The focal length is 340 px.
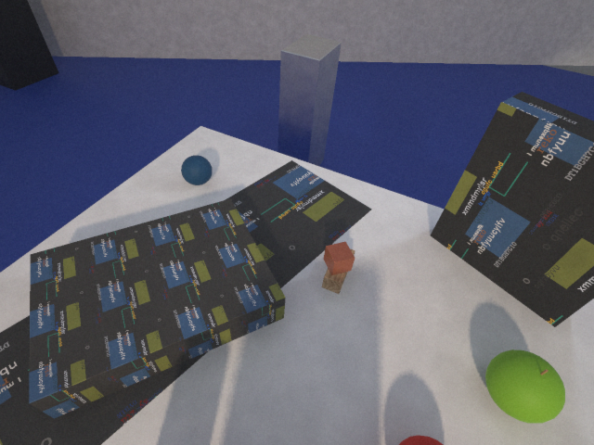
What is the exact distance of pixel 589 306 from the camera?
52.5 cm

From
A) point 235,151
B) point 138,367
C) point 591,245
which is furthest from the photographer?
point 235,151

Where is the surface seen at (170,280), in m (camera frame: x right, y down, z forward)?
(-0.164, 0.075, 0.439)

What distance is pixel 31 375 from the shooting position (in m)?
0.350

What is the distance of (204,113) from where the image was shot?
2.559 m

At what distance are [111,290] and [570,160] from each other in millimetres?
570

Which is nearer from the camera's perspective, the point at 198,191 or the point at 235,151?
the point at 198,191

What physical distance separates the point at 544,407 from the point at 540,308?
0.182 metres

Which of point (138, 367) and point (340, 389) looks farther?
point (340, 389)

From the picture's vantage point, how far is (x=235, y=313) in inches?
16.25

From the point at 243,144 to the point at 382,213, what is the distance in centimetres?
34.8

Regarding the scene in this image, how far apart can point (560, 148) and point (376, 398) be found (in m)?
0.367

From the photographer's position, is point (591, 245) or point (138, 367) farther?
point (591, 245)

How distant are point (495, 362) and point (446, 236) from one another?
0.225 metres

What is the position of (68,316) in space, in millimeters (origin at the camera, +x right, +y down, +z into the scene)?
(-267, 110, 396)

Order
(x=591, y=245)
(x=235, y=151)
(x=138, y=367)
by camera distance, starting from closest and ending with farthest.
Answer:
(x=138, y=367) < (x=591, y=245) < (x=235, y=151)

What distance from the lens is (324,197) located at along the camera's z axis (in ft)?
2.152

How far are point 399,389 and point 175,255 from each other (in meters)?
0.339

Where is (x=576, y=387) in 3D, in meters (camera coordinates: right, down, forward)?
(0.361, 0.214, 0.437)

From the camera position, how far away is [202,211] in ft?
1.732

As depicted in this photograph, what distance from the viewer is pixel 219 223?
0.513m

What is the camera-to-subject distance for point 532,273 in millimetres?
486

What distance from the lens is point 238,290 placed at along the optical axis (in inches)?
17.14
